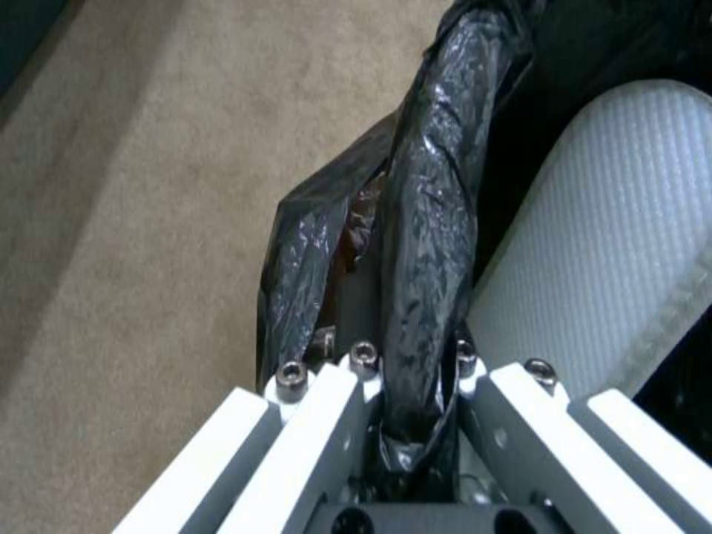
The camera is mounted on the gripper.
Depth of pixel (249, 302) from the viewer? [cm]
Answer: Approximately 59 cm.
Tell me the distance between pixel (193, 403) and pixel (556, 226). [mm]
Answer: Approximately 484 mm.
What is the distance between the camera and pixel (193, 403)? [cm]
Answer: Approximately 51 cm.
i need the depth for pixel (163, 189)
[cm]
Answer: Approximately 60 cm.
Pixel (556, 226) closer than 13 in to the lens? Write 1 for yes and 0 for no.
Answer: 1
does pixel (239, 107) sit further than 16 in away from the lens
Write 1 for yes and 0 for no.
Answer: 1
